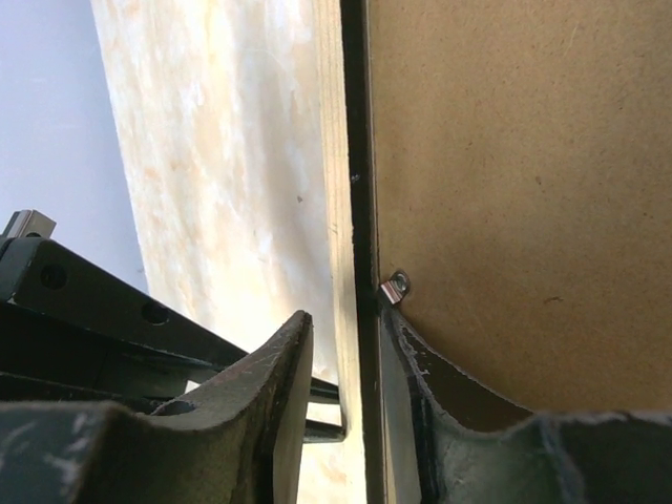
Q1. i need the depth for the spot at <382, 238>
A1. About 0.147 m.

Q2. Range to the spot at <629, 78>?
A2. Approximately 0.078 m.

Q3. Which has more distance from the camera: the spot at <181, 299> or the spot at <658, 330>?
A3. The spot at <181, 299> lies farther out.

Q4. How far is the spot at <658, 228> from me, looking through this camera?
A4. Its depth is about 0.079 m.

